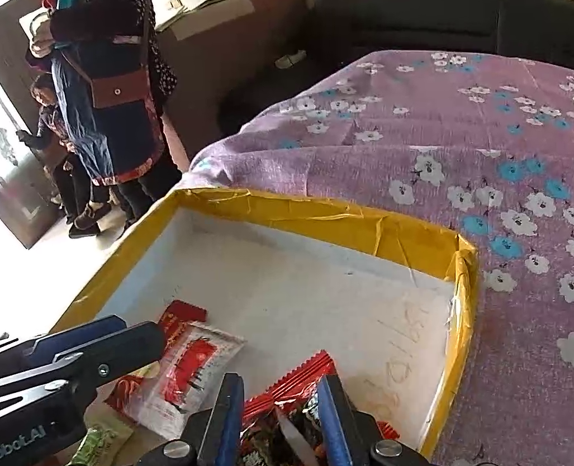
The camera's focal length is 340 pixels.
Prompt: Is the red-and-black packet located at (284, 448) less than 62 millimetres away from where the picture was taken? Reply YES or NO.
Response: NO

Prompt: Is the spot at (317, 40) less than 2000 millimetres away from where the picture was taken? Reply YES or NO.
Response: YES

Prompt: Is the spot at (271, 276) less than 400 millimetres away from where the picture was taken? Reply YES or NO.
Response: YES

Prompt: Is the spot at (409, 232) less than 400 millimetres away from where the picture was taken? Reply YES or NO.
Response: YES

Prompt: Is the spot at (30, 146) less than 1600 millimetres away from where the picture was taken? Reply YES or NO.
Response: NO

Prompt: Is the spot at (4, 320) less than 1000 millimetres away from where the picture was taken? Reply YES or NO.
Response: NO

